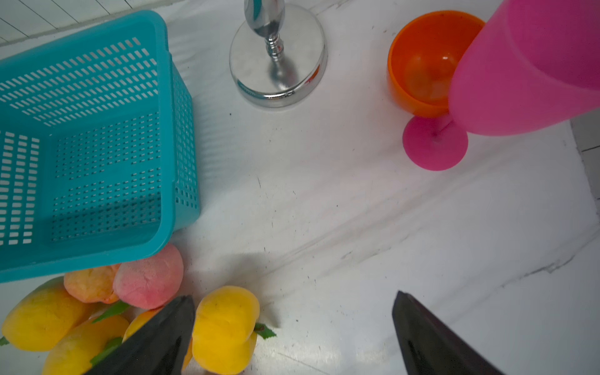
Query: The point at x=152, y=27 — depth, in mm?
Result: about 240 millimeters
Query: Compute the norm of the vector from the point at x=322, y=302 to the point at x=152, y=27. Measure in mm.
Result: about 361 millimeters
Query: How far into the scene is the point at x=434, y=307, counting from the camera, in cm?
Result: about 23.7 centimeters
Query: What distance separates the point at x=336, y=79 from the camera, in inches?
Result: about 12.1 inches
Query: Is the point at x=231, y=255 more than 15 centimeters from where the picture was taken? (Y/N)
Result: Y
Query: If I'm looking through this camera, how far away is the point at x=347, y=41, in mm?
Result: about 315 millimeters
